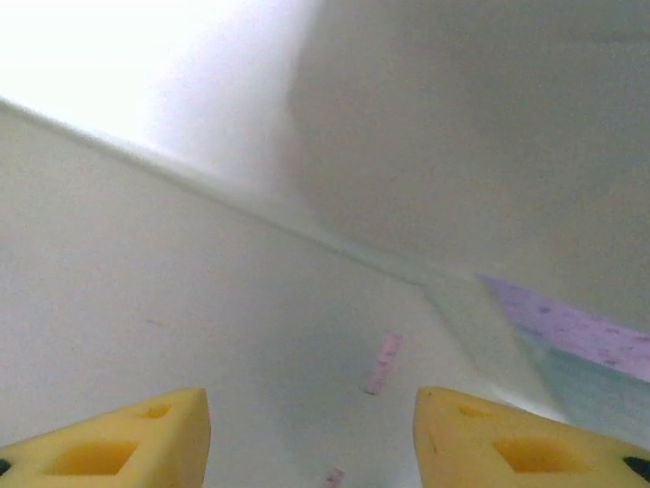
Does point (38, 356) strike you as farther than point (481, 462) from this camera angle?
Yes

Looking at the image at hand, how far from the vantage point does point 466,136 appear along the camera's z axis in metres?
0.149

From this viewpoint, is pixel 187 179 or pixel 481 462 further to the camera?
pixel 187 179

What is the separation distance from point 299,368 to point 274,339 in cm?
1.2

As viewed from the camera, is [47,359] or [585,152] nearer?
[47,359]

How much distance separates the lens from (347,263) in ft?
0.473

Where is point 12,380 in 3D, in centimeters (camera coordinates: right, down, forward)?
(-9.1, 3.9, 13.1)

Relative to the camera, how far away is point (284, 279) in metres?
0.141

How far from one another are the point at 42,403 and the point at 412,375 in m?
0.111

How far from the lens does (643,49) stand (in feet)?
0.514

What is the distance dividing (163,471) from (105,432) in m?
0.012

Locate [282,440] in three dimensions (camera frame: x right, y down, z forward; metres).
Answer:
(-0.013, 0.060, 0.142)

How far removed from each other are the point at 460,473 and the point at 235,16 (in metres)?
0.132

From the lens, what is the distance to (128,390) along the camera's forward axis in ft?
0.445

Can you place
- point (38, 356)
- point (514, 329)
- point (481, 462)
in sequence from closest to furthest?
point (481, 462)
point (38, 356)
point (514, 329)

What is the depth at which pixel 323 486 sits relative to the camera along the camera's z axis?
5.68 inches

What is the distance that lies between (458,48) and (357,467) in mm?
135

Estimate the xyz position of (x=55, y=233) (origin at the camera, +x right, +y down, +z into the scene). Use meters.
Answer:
(-0.078, -0.003, 0.132)

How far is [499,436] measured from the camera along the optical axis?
2.83 inches

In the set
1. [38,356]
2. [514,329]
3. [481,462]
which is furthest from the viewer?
[514,329]

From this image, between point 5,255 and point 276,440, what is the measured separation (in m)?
0.097

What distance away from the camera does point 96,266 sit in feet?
0.438

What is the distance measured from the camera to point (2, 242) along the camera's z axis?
130 mm
